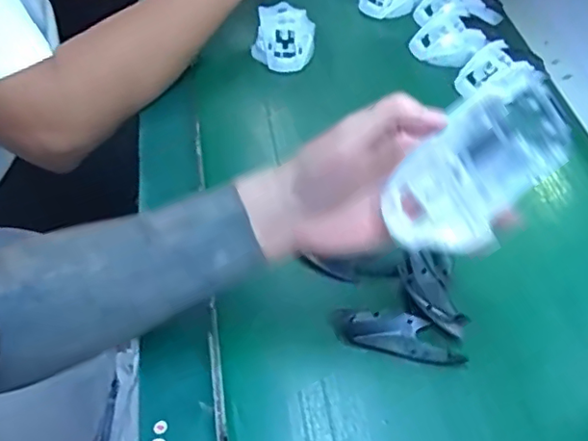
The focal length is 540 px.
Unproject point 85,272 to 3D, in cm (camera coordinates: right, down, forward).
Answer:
(-12.4, 3.2, 34.4)

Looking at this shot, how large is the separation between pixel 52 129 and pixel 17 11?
99 millimetres

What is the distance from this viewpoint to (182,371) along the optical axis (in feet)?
1.289

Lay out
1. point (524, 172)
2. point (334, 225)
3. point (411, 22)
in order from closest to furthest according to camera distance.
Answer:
point (524, 172), point (334, 225), point (411, 22)

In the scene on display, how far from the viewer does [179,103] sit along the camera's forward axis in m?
0.593

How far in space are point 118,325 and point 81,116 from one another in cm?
24.8

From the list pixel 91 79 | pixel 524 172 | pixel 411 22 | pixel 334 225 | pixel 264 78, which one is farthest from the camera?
pixel 411 22

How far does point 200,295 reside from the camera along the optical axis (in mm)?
363

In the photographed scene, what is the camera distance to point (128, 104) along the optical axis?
1.797ft

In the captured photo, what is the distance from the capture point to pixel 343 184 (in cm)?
32.5

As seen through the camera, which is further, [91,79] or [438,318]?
[91,79]

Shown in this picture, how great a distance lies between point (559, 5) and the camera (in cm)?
73.4

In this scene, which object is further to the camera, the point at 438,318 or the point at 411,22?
the point at 411,22

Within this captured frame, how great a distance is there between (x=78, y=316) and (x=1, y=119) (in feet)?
0.812

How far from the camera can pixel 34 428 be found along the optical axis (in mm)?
533

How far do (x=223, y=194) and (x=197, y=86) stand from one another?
30.9 cm

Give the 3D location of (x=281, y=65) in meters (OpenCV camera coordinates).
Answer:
(-0.011, -0.170, 0.619)

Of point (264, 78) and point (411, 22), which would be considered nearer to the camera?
point (264, 78)

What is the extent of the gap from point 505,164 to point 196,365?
252 mm

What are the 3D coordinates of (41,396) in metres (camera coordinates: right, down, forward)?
(-0.228, 0.162, 0.521)

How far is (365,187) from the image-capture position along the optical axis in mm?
327

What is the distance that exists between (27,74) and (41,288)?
0.803ft

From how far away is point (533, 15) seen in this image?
0.704m
